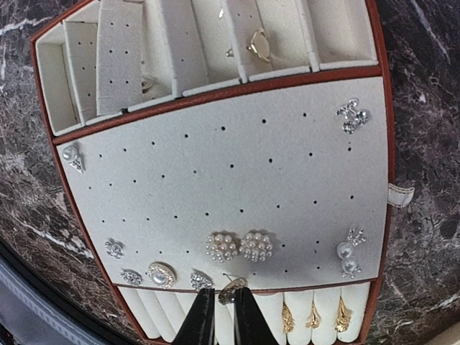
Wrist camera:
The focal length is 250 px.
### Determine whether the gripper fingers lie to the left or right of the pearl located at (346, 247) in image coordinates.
Left.

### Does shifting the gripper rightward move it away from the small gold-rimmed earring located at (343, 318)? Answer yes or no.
No.

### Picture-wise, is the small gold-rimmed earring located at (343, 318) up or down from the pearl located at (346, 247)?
Down.

